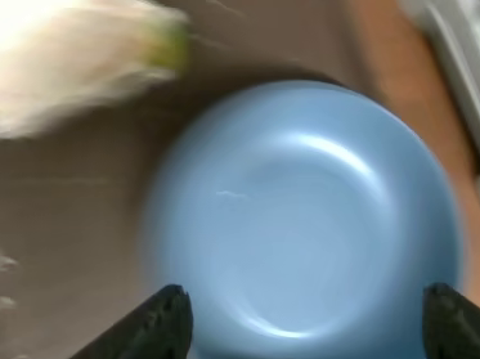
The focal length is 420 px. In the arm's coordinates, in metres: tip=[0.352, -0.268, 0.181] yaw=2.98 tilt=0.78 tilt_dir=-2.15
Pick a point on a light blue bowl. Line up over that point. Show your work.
Light blue bowl: at (303, 232)
Going straight down, the gripper lands at: (189, 276)
Error right in the picture ~ 0.075 m
Error up in the picture ~ 0.029 m
Picture right, in the arm's axes = (cos(yaw), sin(yaw)) = (cos(2.98), sin(2.98)) = (-0.987, 0.161)
Picture up, in the arm's axes = (-sin(yaw), cos(yaw)) = (-0.161, -0.987)
Move = error right * picture right + error up * picture up = 0.075 * (-0.987, 0.161) + 0.029 * (-0.161, -0.987) = (-0.079, -0.017) m
Goal = tip + move = (0.352, -0.268) + (-0.079, -0.017) = (0.273, -0.285) m
Length of the move = sqrt((-0.079)**2 + (-0.017)**2) = 0.081 m
Already lined up (within 0.02 m)? 0.081 >= 0.02, so no
